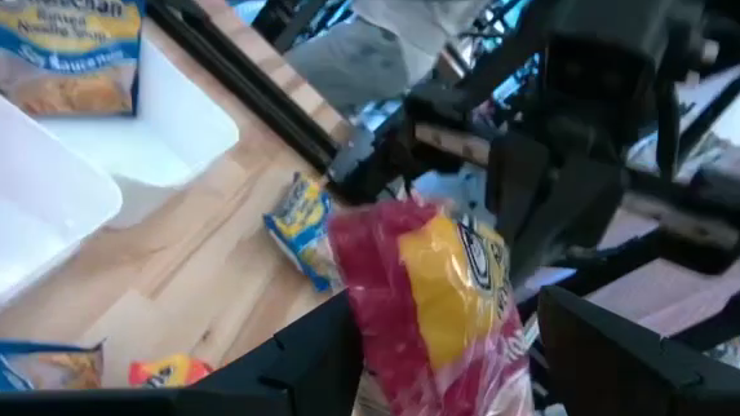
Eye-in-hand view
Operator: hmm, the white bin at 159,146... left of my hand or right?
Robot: left
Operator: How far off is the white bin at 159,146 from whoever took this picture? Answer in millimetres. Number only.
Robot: 435
